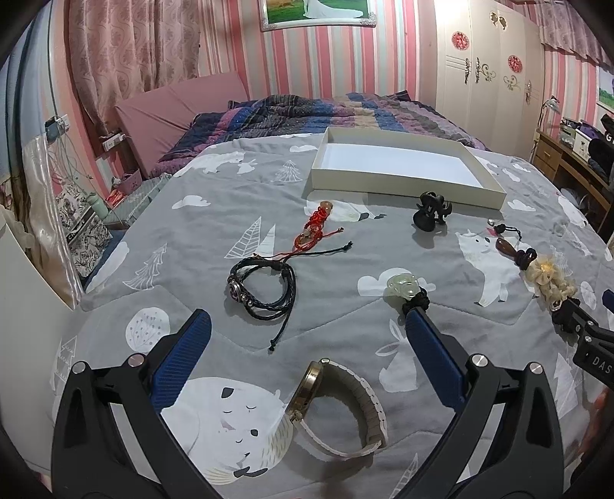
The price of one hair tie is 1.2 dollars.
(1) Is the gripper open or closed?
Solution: The gripper is open.
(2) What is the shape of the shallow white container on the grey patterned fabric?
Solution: Rectangular
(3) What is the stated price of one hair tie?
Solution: 1.2 dollars
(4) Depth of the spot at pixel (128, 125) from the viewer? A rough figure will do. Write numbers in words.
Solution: one hundred three centimetres
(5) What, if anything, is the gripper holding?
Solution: Nothing
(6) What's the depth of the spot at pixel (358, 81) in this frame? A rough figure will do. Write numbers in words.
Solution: two hundred thirty-four centimetres
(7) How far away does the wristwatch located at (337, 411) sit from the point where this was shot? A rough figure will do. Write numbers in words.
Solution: fourteen centimetres
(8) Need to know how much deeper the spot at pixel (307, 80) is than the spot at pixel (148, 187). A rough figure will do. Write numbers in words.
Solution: one hundred twenty-six centimetres
